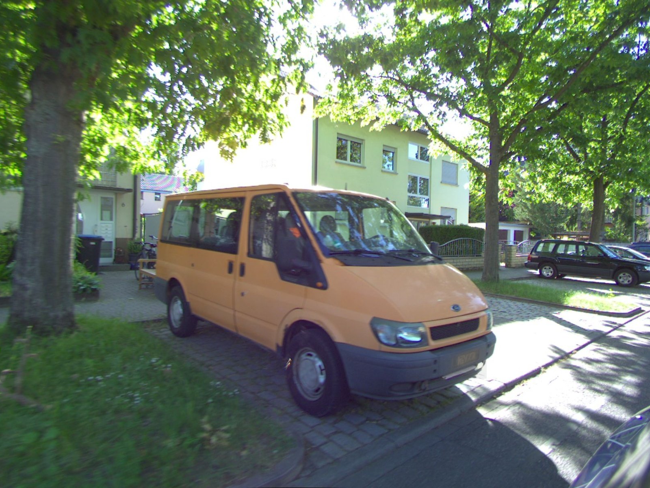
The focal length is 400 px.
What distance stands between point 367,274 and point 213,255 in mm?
2264

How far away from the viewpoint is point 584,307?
9.65 metres

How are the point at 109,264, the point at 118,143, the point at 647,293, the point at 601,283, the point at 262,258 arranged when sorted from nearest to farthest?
the point at 262,258 < the point at 118,143 < the point at 109,264 < the point at 647,293 < the point at 601,283

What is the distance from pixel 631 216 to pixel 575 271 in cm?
2317

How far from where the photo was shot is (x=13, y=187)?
10417 millimetres

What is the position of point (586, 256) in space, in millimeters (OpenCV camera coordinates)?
(10051, 475, 16349)

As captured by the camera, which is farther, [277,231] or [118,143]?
[118,143]

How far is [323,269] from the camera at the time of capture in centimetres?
344

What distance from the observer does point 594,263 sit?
53.0ft

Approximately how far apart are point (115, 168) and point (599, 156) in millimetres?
17312

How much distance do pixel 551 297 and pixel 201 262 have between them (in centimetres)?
890

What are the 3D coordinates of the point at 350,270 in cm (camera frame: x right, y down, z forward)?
(20, 21, 335)

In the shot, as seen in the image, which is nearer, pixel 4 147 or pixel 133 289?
pixel 4 147

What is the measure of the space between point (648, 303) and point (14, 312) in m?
13.6

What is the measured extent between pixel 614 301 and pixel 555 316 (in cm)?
260

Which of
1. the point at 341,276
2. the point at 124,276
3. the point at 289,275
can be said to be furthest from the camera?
the point at 124,276

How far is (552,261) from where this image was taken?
56.2ft

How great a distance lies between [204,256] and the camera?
4959 millimetres

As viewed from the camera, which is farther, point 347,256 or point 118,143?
point 118,143

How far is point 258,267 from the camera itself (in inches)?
162

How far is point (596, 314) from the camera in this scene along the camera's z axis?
9.07 metres

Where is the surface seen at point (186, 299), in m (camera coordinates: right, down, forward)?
(-1.91, 0.74, 5.42)

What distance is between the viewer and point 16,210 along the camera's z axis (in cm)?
1038
